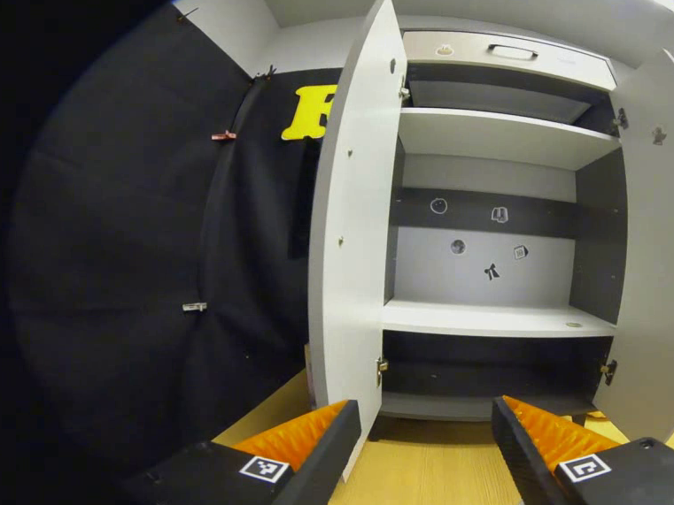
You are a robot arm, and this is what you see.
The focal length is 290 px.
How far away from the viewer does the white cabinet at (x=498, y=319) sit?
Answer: 0.471 m
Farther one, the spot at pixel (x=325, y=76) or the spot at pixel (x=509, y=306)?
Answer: The spot at pixel (x=325, y=76)
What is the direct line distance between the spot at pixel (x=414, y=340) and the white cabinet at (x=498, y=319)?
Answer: 0.260 m
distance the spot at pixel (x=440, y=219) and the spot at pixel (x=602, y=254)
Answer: 0.418 m
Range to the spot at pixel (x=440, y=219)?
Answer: 0.688 m
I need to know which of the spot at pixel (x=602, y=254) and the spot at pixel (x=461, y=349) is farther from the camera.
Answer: The spot at pixel (x=461, y=349)
